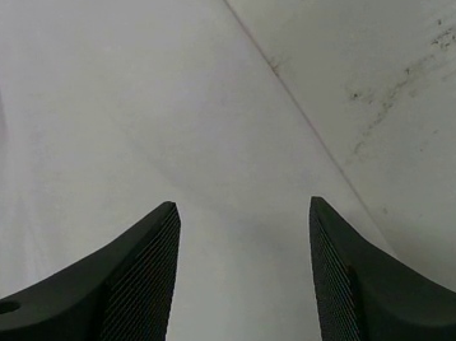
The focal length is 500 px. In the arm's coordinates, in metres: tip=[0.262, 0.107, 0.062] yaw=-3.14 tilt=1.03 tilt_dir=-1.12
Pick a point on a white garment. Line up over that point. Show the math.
White garment: pixel (131, 97)
Going straight down, the gripper lands at: (319, 197)
Gap right in the image ≈ -0.098 m
Gap up in the image ≈ 0.043 m
Image right, in the arm's axes = (cos(yaw), sin(yaw)) = (cos(-3.14), sin(-3.14)) = (-1.000, -0.002)
Image up, in the arm's axes = (-sin(yaw), cos(yaw)) = (0.002, -1.000)
Move = gap right × image right + gap up × image up = -0.098 × (-1.000, -0.002) + 0.043 × (0.002, -1.000) = (0.098, -0.043) m
Goal = tip + move = (0.262, 0.107) + (0.098, -0.043) = (0.360, 0.064) m
Distance to move = √(0.098² + (-0.043)²) = 0.107 m
Lined up to begin with (within 0.02 m)? 0.107 ≥ 0.02, so no
